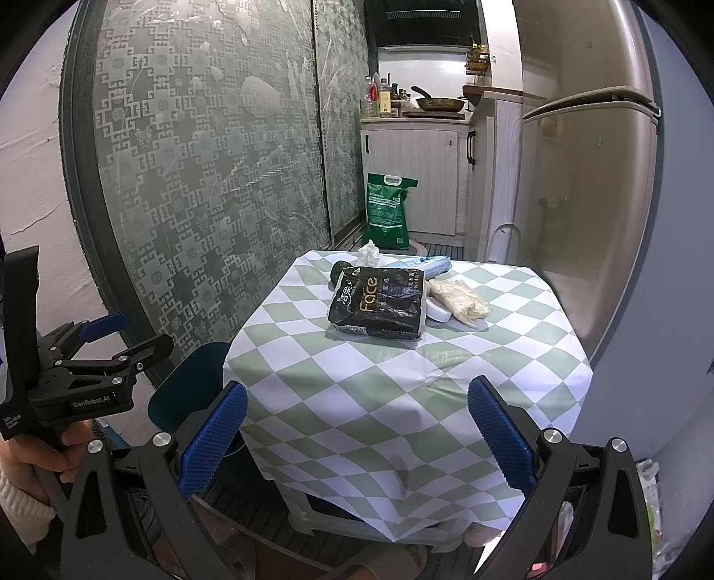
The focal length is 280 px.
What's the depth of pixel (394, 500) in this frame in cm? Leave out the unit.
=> 18.5
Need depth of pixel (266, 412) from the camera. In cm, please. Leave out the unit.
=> 20.2
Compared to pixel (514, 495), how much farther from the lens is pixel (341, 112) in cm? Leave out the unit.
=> 98.9
